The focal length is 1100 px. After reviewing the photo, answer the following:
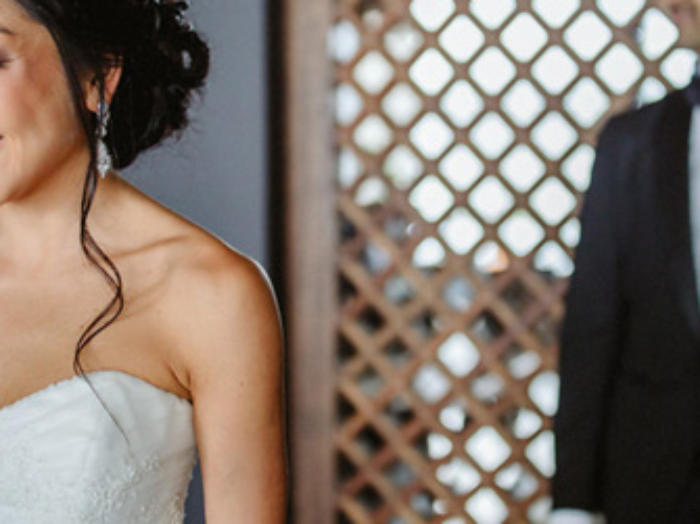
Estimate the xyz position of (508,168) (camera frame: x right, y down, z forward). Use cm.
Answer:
(33, -19, 224)

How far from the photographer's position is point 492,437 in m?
2.64

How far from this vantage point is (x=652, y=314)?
5.64ft

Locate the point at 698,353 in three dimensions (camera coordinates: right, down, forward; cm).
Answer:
(53, 14, 166)

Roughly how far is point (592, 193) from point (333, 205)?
27.7 inches

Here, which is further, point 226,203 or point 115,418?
point 226,203

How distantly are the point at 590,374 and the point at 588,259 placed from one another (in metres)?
0.19

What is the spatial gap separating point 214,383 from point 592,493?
0.98 meters

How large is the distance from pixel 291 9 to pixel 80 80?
1362 mm

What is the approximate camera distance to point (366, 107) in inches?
89.9

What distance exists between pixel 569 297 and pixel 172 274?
93cm

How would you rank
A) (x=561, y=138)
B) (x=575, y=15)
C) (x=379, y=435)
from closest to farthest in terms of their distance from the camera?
(x=575, y=15) < (x=379, y=435) < (x=561, y=138)

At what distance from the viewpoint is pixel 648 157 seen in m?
1.75

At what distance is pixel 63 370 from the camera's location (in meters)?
1.05

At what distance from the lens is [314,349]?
2.39 metres

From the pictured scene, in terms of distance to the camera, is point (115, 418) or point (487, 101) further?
point (487, 101)

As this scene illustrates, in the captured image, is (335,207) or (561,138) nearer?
(335,207)

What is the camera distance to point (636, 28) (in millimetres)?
2063

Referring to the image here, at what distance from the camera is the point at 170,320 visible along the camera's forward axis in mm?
1023

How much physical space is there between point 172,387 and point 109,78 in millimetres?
297

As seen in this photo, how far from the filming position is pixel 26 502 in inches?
40.2

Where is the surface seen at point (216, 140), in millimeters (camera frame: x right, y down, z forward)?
(-280, -256, 2321)

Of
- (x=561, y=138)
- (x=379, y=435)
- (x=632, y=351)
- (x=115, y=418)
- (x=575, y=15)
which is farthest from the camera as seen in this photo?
(x=561, y=138)
